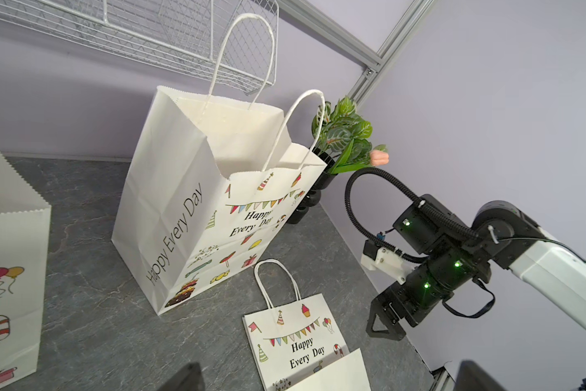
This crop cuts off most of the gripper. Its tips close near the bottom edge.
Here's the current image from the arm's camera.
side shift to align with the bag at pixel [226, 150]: 15.7 cm left
